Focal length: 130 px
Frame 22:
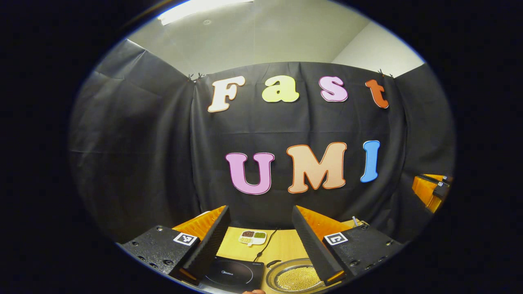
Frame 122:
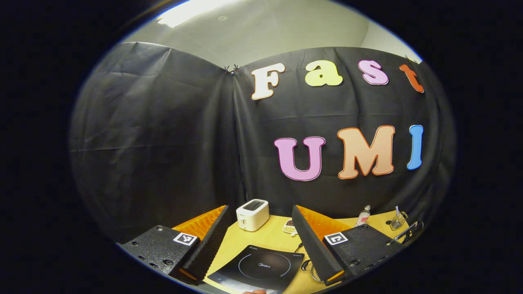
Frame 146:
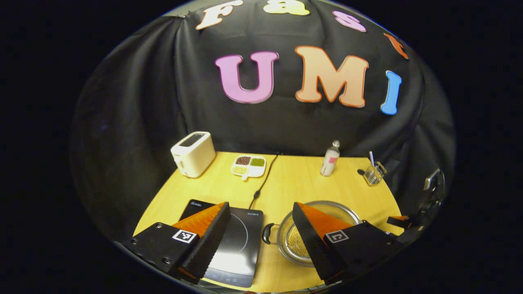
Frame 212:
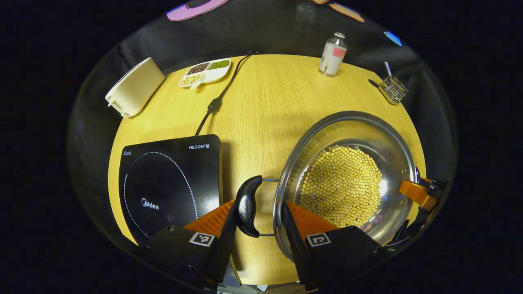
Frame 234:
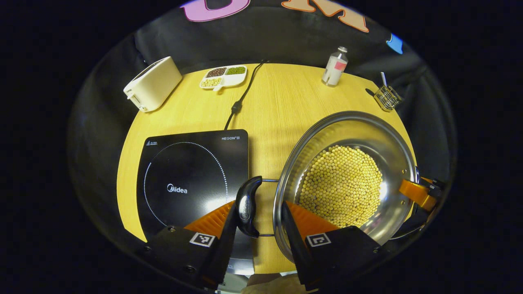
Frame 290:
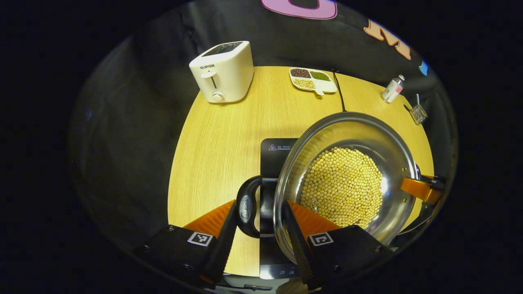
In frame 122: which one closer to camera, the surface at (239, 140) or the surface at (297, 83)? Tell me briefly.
The surface at (297, 83) is in front.
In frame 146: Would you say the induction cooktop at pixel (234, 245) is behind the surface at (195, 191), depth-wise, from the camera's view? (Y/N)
N.
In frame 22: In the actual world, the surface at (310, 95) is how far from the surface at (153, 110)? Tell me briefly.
Best guess: 955 mm.
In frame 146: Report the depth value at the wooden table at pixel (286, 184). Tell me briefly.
Maybe 543 mm.
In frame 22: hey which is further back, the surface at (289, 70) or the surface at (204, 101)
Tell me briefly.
The surface at (204, 101) is more distant.
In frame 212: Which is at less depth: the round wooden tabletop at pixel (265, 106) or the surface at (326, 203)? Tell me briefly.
The surface at (326, 203) is nearer the lens.
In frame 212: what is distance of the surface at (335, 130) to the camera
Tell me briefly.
That's 172 mm.
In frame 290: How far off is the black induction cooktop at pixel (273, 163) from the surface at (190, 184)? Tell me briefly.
I'd say 185 mm.
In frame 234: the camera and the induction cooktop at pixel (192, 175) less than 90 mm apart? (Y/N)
N.
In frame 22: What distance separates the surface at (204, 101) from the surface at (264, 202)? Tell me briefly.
918 mm or so.
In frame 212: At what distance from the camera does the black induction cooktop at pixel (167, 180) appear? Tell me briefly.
Roughly 158 mm.
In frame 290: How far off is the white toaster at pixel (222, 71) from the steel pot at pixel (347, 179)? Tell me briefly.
That's roughly 338 mm.
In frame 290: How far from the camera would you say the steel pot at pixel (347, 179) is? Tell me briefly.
Roughly 181 mm from the viewpoint.
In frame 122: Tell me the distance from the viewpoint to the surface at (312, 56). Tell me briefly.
The depth is 639 mm.
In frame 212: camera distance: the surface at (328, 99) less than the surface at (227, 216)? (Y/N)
N.
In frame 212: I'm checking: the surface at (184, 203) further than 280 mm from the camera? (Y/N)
N.
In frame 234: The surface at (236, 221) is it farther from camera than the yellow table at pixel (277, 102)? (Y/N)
N.
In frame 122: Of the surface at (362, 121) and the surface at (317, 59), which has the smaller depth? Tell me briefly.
The surface at (362, 121) is closest.
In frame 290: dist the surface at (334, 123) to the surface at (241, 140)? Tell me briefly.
196 mm
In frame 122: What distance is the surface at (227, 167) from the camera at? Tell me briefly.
The depth is 846 mm.
